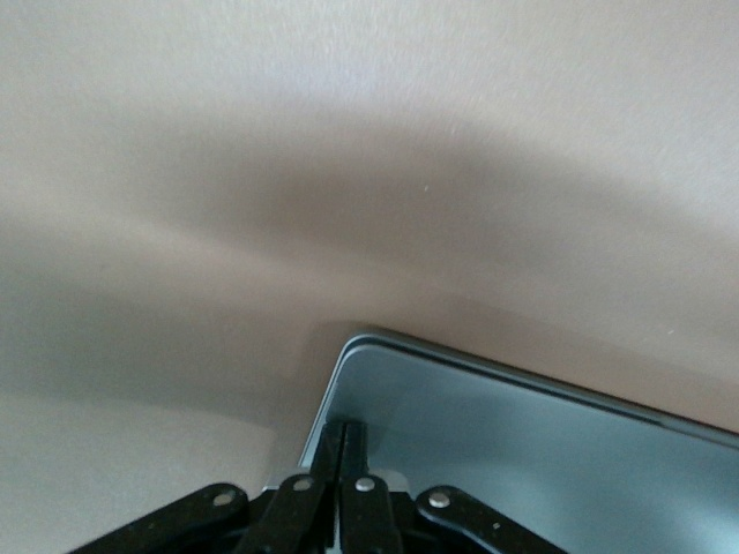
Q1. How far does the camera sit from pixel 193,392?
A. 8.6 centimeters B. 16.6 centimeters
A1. B. 16.6 centimeters

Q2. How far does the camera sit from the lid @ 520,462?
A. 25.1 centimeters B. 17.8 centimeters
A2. B. 17.8 centimeters

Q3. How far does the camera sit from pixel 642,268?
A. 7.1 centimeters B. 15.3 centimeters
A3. B. 15.3 centimeters

